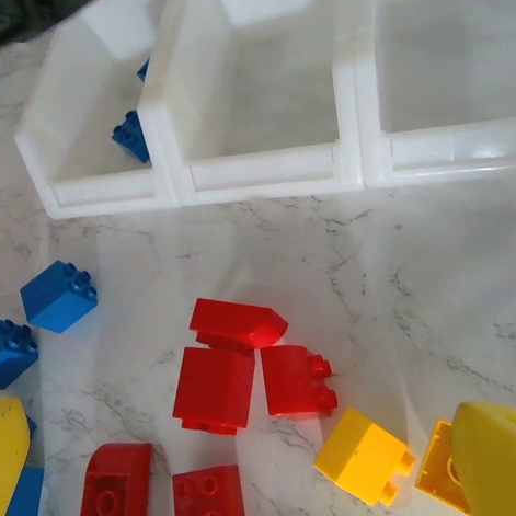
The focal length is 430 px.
Bucketing x into two bins where bin 0 is the left half, which does the yellow lego seen at <363, 456> fall in, column 0 or column 1?
Answer:
column 1
Pushing the yellow lego seen at <363, 456> rightward: does that bring it nearer the image centre?
Answer:
no
